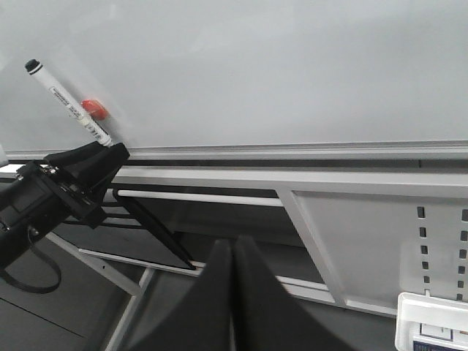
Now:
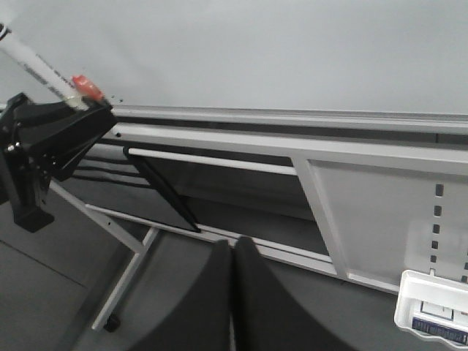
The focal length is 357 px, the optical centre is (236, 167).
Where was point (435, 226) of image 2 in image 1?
[423, 247]
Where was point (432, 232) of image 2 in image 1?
[421, 253]
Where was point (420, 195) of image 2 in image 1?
[403, 218]
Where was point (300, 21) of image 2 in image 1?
[271, 66]
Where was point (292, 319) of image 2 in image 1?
on the gripper
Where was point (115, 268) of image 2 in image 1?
[111, 313]
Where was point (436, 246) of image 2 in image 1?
[426, 267]
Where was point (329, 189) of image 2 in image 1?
[317, 217]
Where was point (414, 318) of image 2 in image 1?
[414, 342]
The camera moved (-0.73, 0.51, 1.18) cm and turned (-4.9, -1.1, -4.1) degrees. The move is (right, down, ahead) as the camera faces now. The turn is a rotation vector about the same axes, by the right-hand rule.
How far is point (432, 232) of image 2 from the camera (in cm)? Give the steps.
Same point in image 1: (421, 253)
Lens distortion: small
Corrected for the turn = (421, 253) rotated by (4.9, 1.1, 4.1) degrees = (421, 235)
Disparity in x = 421 - 432 = -11 px
Pixels from centre = 421 - 236 = 185 px
Depth = (focal length * move right - pixels from centre * move ahead) / disparity = (357 * (-0.73) - 185 * 1.18) / (-11) = (-260.61 - 218.3) / (-11) = -478.91 / (-11) = 43.5 cm
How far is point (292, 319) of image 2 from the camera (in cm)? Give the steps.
Same point in image 1: it moves with the camera, so can't triangulate
Estimated depth: about 7.1 cm
